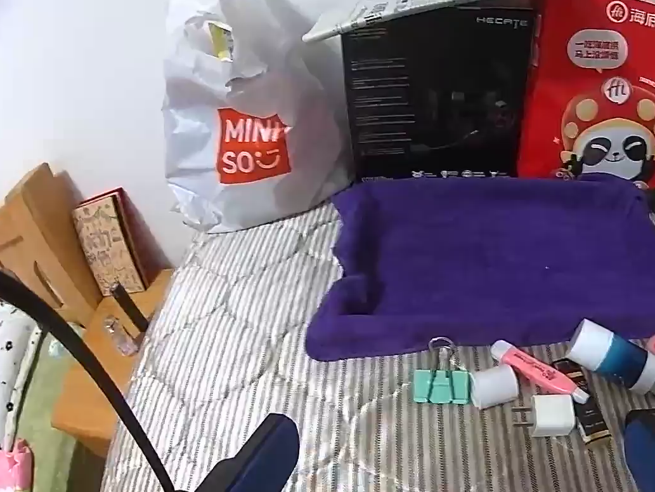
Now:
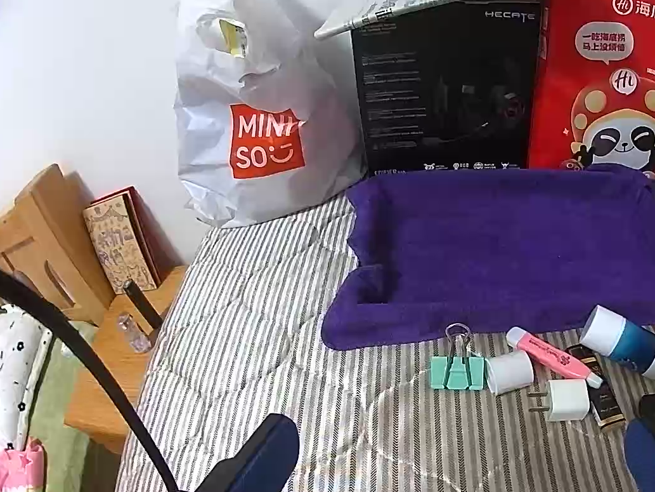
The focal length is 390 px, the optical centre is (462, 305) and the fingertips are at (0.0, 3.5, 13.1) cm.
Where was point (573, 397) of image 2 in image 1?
[558, 412]
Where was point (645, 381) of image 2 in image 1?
[632, 396]
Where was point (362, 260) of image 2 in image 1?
[347, 270]
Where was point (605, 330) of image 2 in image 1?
[592, 344]
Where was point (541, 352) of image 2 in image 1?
[526, 366]
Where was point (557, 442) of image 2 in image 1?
[541, 458]
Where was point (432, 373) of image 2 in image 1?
[415, 386]
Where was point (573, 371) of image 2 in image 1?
[558, 386]
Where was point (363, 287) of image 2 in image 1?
[347, 298]
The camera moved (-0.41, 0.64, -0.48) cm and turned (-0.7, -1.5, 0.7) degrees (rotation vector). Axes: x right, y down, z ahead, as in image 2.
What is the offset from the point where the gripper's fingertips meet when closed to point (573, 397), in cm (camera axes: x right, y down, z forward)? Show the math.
Same point in image 1: (558, 412)
Lens distortion: too large to triangulate
Estimated depth ≈ 27.1 cm
Right of the camera ≈ 8.1 cm
Down from the camera ≈ 6.7 cm
From the fingertips = (right, down, depth) - fingertips = (8.1, 6.7, 27.1) - (0.0, 3.5, 13.1) = (8.1, 3.2, 14.0) cm
Between the fingers? no
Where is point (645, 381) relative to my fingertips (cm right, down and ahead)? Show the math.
Same point in image 1: (632, 396)
Lens distortion: too large to triangulate
Estimated depth ≈ 30.4 cm
Right of the camera ≈ 15.7 cm
Down from the camera ≈ 6.5 cm
From the fingertips = (right, down, depth) - fingertips = (15.7, 6.5, 30.4) - (0.0, 3.5, 13.1) = (15.7, 3.0, 17.3) cm
Between the fingers? no
